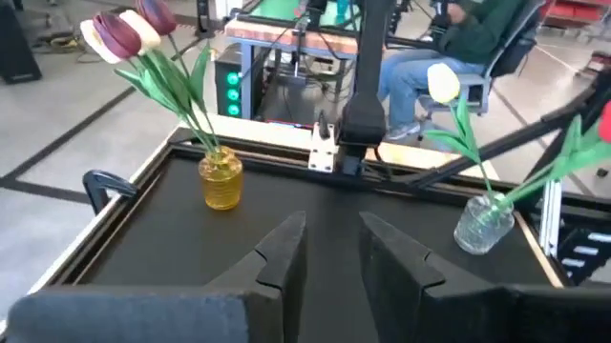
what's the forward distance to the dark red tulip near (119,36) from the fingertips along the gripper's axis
Approx. 0.233 m.

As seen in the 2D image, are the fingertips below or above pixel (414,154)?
Below.

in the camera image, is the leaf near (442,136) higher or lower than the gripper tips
Higher.

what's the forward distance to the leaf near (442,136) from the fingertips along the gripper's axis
Approx. 0.297 m.

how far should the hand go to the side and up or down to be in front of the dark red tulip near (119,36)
Left: 0.196 m; up: 0.080 m.

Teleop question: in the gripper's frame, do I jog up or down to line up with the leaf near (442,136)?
Down.

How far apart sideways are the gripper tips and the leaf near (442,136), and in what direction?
Right: 0.164 m.

